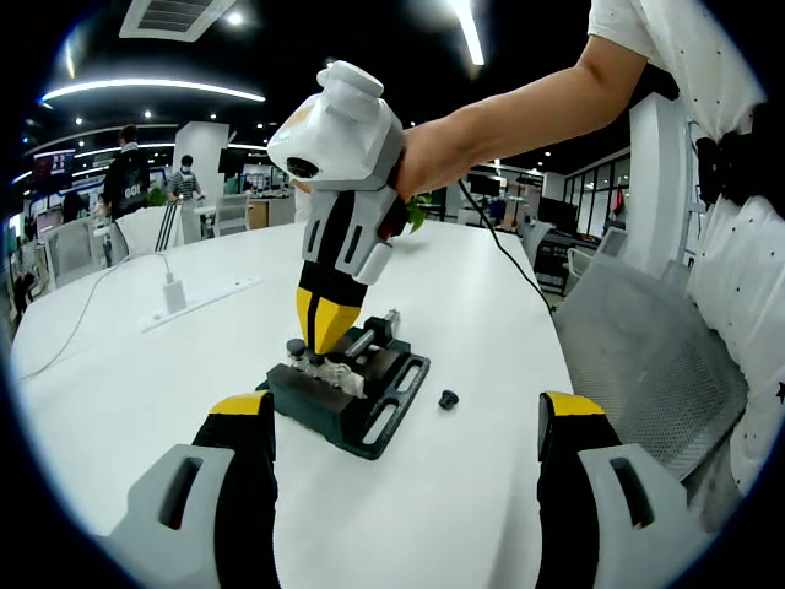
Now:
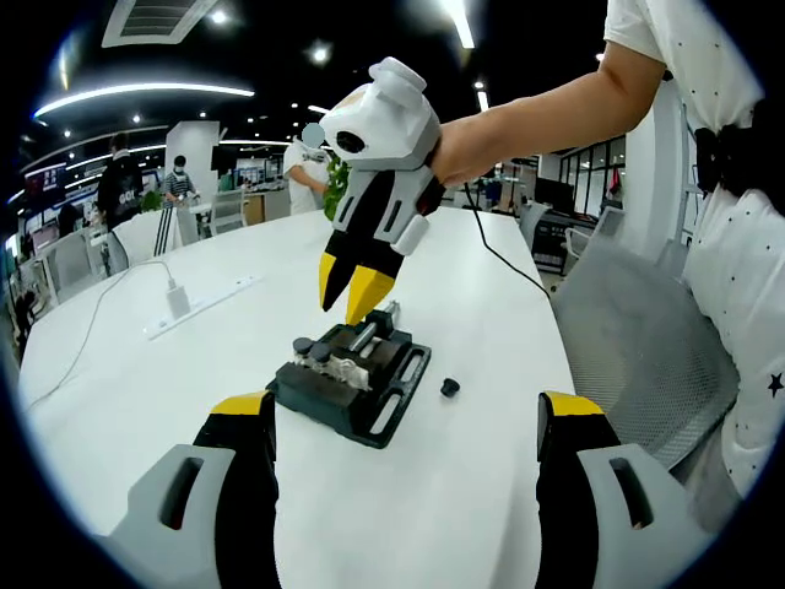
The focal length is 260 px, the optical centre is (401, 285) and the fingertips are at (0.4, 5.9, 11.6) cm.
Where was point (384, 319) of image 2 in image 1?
[383, 327]
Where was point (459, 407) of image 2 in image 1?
[457, 419]
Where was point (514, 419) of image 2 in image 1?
[512, 429]
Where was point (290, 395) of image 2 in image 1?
[281, 399]
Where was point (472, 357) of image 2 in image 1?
[471, 369]
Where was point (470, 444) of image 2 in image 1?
[467, 457]
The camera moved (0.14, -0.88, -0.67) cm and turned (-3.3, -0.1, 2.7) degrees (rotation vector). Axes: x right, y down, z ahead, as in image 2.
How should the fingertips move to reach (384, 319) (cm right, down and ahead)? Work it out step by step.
Match in image 1: (383, 327)
Lens distortion: small
With the camera's turn undone = (383, 327) rotated by (3.3, 0.1, -2.7) degrees = (385, 313)
Disparity in y = 313 - 319 = -6 px, too small to triangulate
Depth ≈ 30.8 cm
Right of the camera = (x - centre x) · depth / focal length = (384 - 401) · 30.8 / 260 = -2.0 cm
Down from the camera = (y - centre y) · depth / focal length = (319 - 285) · 30.8 / 260 = 4.0 cm
Offset = (right, down, depth) - fingertips = (-2.0, 4.0, 30.8) - (0.4, 5.9, 11.6) = (-2.4, -1.9, 19.2) cm
Between the fingers? no
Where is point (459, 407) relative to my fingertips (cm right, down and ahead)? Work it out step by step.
Match in image 1: (457, 419)
Lens distortion: too large to triangulate
Depth ≈ 23.9 cm
Right of the camera ≈ 5.8 cm
Down from the camera ≈ 12.3 cm
Offset = (right, down, depth) - fingertips = (5.8, 12.3, 23.9) - (0.4, 5.9, 11.6) = (5.4, 6.4, 12.3) cm
Between the fingers? no
